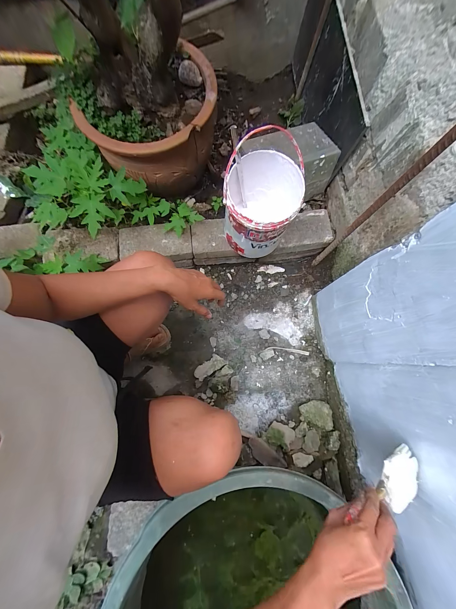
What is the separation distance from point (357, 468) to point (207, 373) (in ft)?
1.556

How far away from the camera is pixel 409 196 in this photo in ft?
1.403

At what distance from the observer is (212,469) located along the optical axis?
0.324m

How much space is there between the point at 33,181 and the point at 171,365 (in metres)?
0.656

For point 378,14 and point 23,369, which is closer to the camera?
point 23,369

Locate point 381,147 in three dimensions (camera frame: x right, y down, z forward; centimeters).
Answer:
(35.8, -36.4, 51.2)

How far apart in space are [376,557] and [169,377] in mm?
577

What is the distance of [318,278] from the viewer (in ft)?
2.466

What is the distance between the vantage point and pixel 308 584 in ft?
0.877

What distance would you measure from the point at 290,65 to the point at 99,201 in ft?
3.191

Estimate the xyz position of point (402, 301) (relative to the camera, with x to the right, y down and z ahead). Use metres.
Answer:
(0.305, -0.005, 0.385)

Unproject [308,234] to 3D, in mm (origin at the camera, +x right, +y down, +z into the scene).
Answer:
(242, -210, 662)

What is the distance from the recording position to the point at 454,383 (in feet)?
1.090

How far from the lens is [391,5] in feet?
1.624

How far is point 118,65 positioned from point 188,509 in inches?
36.65

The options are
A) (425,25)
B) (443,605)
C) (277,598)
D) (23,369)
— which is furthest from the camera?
(425,25)

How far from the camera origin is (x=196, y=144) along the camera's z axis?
0.585 metres

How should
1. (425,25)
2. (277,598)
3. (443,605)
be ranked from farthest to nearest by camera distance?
(425,25)
(443,605)
(277,598)

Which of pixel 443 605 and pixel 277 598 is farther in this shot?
pixel 443 605

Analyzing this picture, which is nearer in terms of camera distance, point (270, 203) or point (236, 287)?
point (270, 203)

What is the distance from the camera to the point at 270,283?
0.773 m

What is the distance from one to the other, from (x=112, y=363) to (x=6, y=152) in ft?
2.464

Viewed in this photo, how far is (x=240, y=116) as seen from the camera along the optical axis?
85.5 cm
